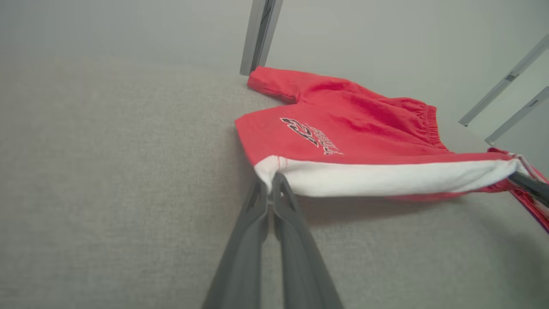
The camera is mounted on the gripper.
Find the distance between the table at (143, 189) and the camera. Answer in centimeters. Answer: 15.7
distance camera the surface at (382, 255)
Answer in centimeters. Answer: 17.2
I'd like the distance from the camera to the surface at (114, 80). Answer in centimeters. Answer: 24.6
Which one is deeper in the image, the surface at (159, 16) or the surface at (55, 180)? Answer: surface at (159, 16)
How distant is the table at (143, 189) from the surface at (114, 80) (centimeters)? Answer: 17.1
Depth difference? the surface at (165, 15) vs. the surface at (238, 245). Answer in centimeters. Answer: 40.1
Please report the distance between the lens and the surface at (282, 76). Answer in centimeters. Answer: 27.2
